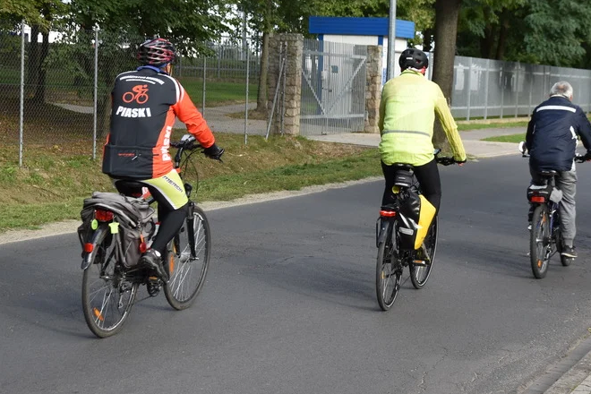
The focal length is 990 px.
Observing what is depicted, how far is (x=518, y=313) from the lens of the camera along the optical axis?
24.3 ft

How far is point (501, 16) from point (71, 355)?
43.1 m

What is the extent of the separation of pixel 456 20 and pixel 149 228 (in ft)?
58.3

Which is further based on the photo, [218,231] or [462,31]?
[462,31]

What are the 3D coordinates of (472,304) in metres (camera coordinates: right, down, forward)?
(1.38, 0.83, 7.69)

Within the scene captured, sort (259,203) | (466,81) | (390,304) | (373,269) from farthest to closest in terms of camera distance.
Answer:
(466,81)
(259,203)
(373,269)
(390,304)

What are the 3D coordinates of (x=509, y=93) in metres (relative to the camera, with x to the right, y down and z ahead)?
(9.44, -4.55, 42.96)

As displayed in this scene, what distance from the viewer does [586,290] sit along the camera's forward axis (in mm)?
8378

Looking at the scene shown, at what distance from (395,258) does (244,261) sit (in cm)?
219

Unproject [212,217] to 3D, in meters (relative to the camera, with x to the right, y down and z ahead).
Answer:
(-0.99, 0.24, 11.90)

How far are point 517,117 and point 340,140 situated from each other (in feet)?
71.2

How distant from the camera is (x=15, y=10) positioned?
15.8 metres

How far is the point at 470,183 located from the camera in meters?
17.1

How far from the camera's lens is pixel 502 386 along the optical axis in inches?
220

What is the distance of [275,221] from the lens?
11644 millimetres

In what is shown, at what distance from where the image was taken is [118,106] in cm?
612

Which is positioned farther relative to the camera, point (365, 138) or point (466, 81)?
point (466, 81)

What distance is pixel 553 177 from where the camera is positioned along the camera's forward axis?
28.7 ft

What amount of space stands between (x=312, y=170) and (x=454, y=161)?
10499mm

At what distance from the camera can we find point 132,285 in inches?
251

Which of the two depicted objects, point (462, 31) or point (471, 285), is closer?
point (471, 285)

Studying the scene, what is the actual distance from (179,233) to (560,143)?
3732 millimetres

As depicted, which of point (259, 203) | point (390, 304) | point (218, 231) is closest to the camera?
point (390, 304)
